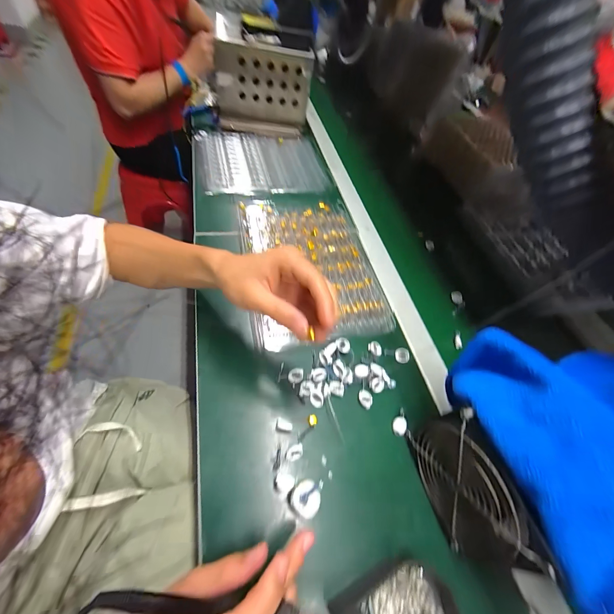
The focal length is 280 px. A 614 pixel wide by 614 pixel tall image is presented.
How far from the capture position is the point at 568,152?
10.26 inches

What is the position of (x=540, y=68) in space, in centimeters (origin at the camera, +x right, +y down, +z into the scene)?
(20.7, -21.2, 24.4)

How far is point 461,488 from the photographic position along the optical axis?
254 millimetres

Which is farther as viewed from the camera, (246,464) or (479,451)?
(246,464)

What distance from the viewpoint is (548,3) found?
0.729ft

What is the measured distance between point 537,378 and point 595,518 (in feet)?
0.303

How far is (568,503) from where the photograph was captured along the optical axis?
187mm

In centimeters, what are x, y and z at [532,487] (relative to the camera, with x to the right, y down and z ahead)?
(16.4, 13.0, 19.9)

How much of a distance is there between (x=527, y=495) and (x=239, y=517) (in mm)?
244

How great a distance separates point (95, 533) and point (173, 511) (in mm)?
91

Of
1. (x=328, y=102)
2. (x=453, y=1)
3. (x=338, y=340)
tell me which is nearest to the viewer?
(x=338, y=340)

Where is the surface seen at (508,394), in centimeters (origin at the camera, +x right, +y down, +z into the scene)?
(17.4, 7.6, 23.8)

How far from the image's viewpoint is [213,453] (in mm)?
293

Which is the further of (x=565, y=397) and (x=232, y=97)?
(x=232, y=97)

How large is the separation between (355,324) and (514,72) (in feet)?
1.017

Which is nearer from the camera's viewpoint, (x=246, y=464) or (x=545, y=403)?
(x=545, y=403)

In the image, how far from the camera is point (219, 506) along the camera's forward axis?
268 mm

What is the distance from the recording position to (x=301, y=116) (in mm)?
686

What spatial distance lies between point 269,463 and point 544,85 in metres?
0.447

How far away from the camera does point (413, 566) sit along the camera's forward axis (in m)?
0.261

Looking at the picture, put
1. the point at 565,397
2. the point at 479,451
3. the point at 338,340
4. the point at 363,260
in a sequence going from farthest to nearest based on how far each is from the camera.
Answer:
the point at 363,260 → the point at 338,340 → the point at 479,451 → the point at 565,397

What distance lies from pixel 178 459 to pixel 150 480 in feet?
0.140

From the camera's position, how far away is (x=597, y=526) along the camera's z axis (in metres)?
0.177
